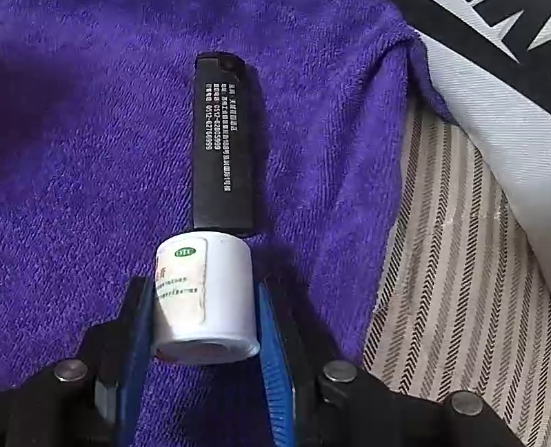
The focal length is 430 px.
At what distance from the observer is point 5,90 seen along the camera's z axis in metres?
0.160

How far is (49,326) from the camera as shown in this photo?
4.89 inches

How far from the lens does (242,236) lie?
14.2 centimetres

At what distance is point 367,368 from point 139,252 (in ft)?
0.285

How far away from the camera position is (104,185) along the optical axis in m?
0.147

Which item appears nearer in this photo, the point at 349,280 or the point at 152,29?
the point at 349,280

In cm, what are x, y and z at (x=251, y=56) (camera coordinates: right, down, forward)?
(-0.9, -7.2, 17.3)

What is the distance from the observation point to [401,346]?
14.1cm

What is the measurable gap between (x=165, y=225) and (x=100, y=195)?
0.028 m

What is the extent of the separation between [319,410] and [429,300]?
0.090 meters

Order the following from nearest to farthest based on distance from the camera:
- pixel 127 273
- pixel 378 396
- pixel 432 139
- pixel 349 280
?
pixel 378 396, pixel 349 280, pixel 127 273, pixel 432 139

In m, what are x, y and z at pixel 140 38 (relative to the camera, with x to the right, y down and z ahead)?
(-0.061, -0.087, 0.177)

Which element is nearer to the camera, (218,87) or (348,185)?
(348,185)

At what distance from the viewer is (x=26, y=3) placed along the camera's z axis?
0.581 ft

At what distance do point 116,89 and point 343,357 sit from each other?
139 mm

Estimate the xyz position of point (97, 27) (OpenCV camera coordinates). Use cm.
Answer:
(-8.5, -9.6, 17.7)

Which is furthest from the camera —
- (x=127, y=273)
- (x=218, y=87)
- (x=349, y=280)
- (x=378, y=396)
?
(x=218, y=87)

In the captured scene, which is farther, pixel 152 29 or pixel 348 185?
pixel 152 29

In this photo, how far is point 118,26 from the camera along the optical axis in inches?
6.98

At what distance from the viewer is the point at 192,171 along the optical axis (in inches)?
5.67

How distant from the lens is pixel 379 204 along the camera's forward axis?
12.2cm

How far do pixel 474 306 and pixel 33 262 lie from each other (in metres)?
0.165

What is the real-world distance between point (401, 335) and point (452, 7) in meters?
0.119
